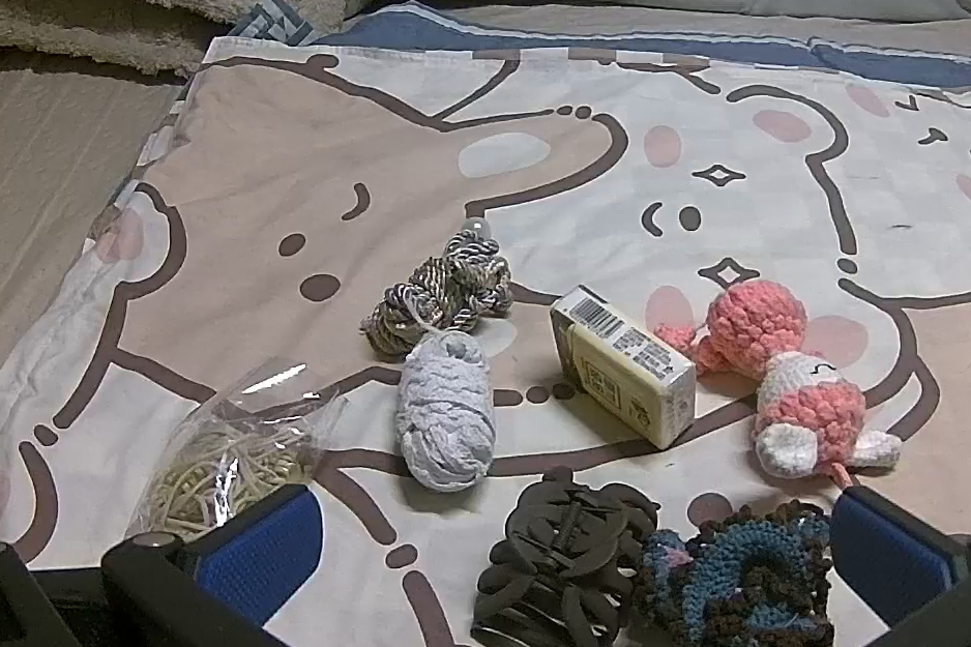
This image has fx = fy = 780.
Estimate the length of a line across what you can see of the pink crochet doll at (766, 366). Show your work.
Real size ≈ 10.6 cm
Edge pixels: (714, 300), (847, 466)
Size in pixels = √((847 - 714)² + (466 - 300)²) = 213 px
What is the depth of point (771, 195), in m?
0.528
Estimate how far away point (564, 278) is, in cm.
46.8
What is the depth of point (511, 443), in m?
0.380
